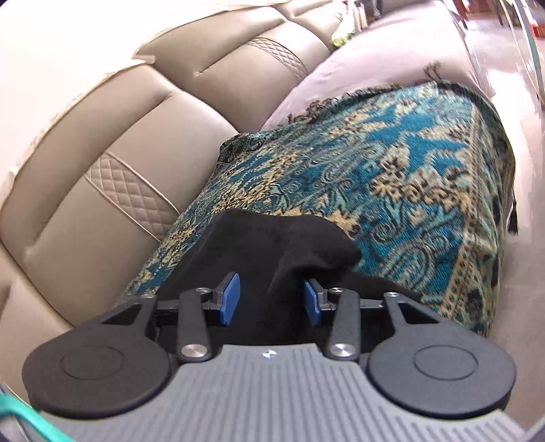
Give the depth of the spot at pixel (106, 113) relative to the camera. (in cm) 49.7 cm.
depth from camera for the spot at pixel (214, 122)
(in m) 0.607 m.
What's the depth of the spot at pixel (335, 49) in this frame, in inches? 35.9 in.
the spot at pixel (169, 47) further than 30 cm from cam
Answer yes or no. Yes.
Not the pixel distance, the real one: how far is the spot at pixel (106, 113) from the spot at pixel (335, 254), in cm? 63.2 cm.
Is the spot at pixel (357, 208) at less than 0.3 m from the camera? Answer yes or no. Yes.
